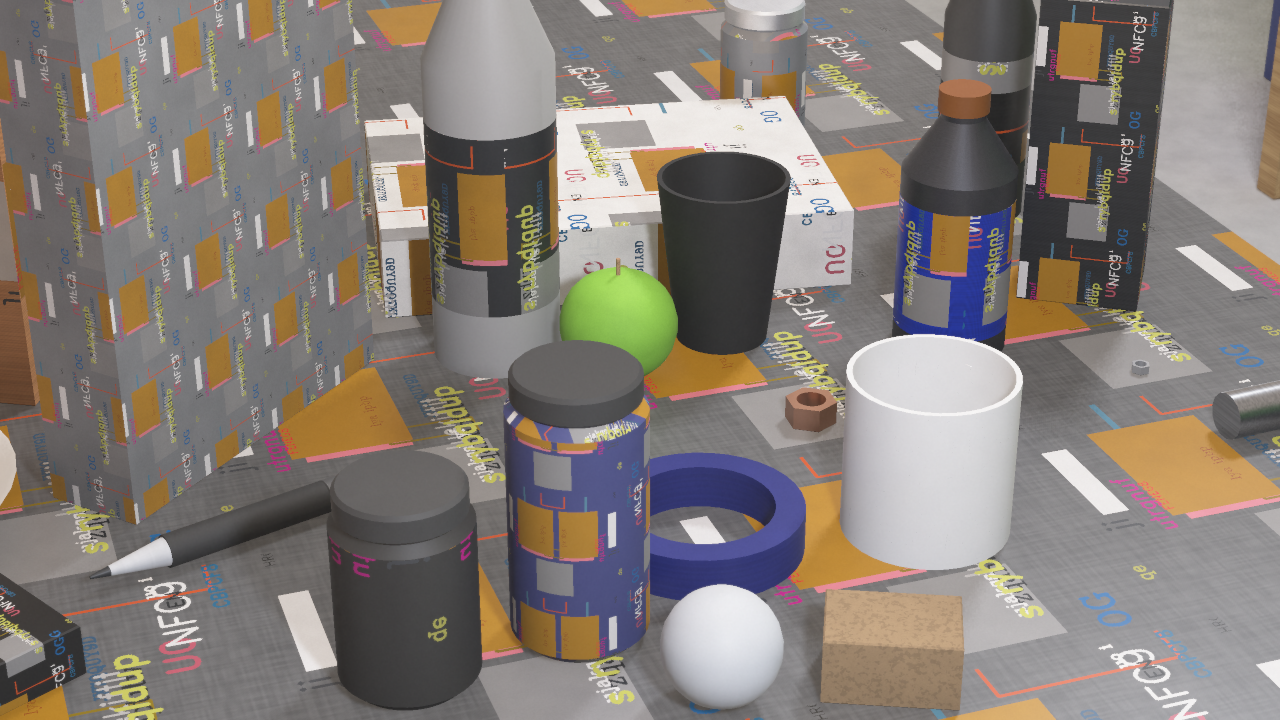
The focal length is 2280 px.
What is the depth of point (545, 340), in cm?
134.0
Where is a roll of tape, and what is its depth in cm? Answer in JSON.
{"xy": [736, 493], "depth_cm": 119.7}
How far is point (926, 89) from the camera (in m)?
1.757
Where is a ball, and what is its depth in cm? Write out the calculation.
Location: (721, 647)
Opposite edges: (660, 646), (783, 646)
Size in pixels = 783 - 660 = 123 px
Real size ≈ 5.5 cm
Depth = focal length * real size / size in pixels = 2280 * 5.5 / 123 = 102.0 cm
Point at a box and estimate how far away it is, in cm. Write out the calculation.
Location: (892, 649)
Opposite edges: (823, 646), (963, 653)
Size in pixels = sqrt((963 - 823)^2 + (653 - 646)^2) = 140 px
Real size ≈ 6.3 cm
Depth = focal length * real size / size in pixels = 2280 * 6.3 / 140 = 102.6 cm
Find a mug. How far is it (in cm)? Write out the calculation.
Location: (925, 460)
Opposite edges: (920, 568), (937, 335)
Size in pixels = sqrt((937 - 920)^2 + (568 - 335)^2) = 234 px
Real size ≈ 12.4 cm
Depth = focal length * real size / size in pixels = 2280 * 12.4 / 234 = 120.8 cm
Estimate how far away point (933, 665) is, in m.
1.034
